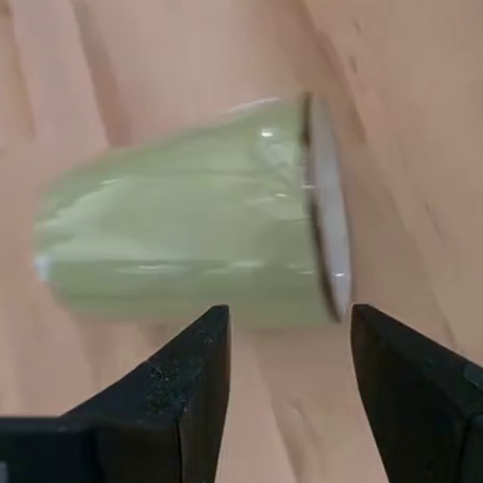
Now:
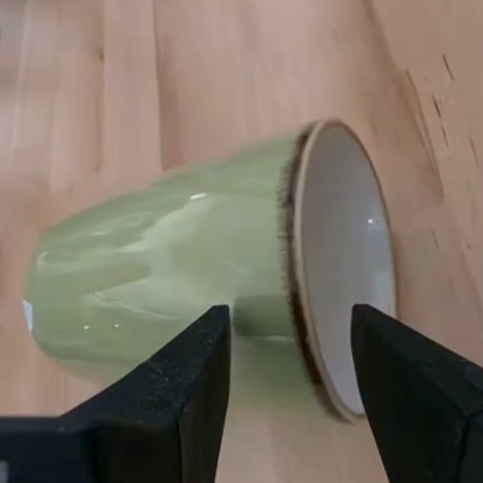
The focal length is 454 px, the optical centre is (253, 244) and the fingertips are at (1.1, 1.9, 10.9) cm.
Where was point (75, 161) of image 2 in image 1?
[0, 122]
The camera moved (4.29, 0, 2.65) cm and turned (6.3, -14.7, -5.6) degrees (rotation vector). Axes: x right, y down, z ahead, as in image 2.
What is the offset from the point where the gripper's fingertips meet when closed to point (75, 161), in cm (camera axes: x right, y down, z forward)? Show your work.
Same point in image 1: (0, 122)
Lens distortion: small
Corrected for the turn = (0, 122) rotated by (-6.3, 14.7, 5.6) degrees = (149, 167)
Disparity in x = 149 - 75 = 74 px
Pixels from centre = 149 - 253 = -104 px
Depth = (focal length * move right - pixels from centre * move ahead) / disparity = (454 * 4.29 - (-104) * 2.65) / 74 = (1947.66 - (-275.6)) / 74 = 2223.26 / 74 = 30.0 cm
Right of the camera = (x - centre x) * depth / focal length = (75 - 253) * 30.0 / 454 = -11.8 cm
Down from the camera = (y - centre y) * depth / focal length = (161 - 244) * 30.0 / 454 = -5.5 cm
From the fingertips = (right, down, depth) - fingertips = (-11.8, -5.5, 30.0) - (1.1, 1.9, 10.9) = (-12.9, -7.4, 19.1) cm
Would closing now pinch that exact spot? no
